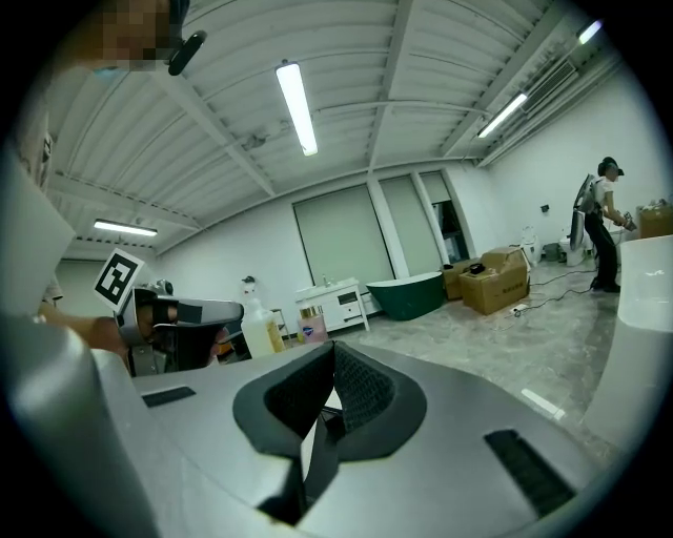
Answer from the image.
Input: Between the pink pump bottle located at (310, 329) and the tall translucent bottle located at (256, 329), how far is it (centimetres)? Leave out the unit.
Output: 14
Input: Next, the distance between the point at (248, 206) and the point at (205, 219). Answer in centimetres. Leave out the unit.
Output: 111
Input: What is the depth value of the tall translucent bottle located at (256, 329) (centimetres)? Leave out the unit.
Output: 36
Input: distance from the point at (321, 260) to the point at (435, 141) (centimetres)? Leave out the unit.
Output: 337
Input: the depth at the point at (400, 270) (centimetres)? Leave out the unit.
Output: 283
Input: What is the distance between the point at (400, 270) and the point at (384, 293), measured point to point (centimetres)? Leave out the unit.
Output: 78
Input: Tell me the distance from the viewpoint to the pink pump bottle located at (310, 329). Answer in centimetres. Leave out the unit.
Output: 38
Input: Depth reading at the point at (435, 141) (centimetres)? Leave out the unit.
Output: 238
